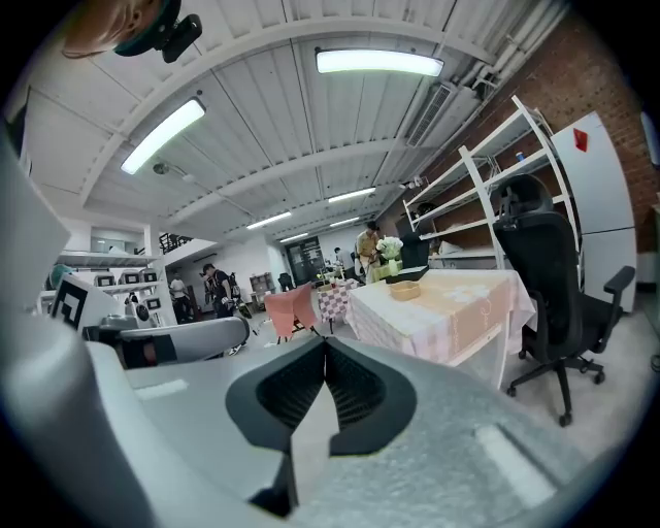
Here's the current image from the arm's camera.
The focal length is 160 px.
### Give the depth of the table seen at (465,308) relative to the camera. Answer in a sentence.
From where the picture was taken, the table seen at (465,308) is about 37 centimetres away.

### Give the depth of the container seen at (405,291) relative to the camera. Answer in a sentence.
From where the picture was taken, the container seen at (405,291) is about 60 centimetres away.

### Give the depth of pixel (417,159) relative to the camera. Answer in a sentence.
From where the picture was taken, pixel (417,159) is about 306 centimetres away.

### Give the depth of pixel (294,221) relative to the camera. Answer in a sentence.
From where the picture was taken, pixel (294,221) is about 516 centimetres away.

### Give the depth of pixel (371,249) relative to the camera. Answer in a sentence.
From where the picture was taken, pixel (371,249) is about 275 centimetres away.

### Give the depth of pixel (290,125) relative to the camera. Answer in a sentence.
From where the picture was taken, pixel (290,125) is about 167 centimetres away.

